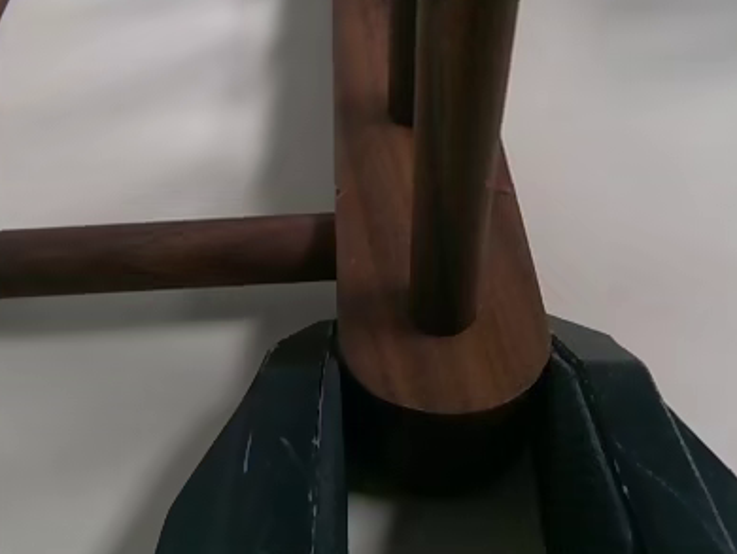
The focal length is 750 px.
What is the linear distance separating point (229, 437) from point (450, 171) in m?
0.03

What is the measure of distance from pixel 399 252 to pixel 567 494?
0.03 metres

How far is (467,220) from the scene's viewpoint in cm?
7.3

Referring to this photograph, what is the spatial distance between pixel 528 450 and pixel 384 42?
6.9cm

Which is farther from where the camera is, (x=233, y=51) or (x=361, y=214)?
(x=233, y=51)

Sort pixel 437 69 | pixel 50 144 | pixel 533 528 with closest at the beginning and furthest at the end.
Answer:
pixel 437 69
pixel 533 528
pixel 50 144

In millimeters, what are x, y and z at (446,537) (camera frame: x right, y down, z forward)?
(10, 33, 93)

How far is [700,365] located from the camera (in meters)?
0.11

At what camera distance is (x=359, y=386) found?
0.08 m

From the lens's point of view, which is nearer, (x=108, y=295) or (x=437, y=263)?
(x=437, y=263)

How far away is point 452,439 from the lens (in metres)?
0.08

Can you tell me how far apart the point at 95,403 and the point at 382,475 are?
45mm

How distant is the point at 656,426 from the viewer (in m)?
0.07

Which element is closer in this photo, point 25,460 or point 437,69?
point 437,69

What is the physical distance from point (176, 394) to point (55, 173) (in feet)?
0.21

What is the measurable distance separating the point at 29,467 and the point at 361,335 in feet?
0.18

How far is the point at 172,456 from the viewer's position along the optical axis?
0.339 feet

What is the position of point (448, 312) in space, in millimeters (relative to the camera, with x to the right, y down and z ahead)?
(9, 4, 81)

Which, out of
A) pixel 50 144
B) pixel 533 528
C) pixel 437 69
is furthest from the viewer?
pixel 50 144

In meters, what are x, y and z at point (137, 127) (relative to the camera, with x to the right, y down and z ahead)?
(-0.048, -0.031, 0.155)

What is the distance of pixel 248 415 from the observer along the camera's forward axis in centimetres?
7.6

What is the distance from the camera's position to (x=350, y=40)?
124 mm

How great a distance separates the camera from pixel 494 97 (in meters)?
0.07
